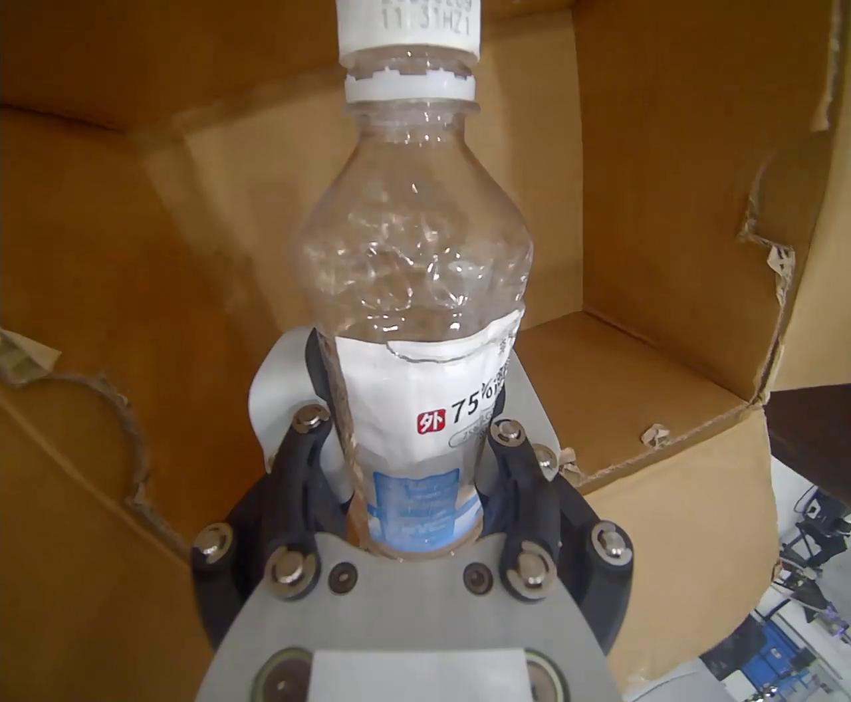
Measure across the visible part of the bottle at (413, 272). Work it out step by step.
Physical size ~ 5.5 cm
Edges: (305, 295), (532, 247)
Size in the image = sqrt((532 - 305)**2 + (295 - 247)**2) = 232 px
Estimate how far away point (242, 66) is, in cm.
15.0
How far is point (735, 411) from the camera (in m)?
0.17
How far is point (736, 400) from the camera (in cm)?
16.9
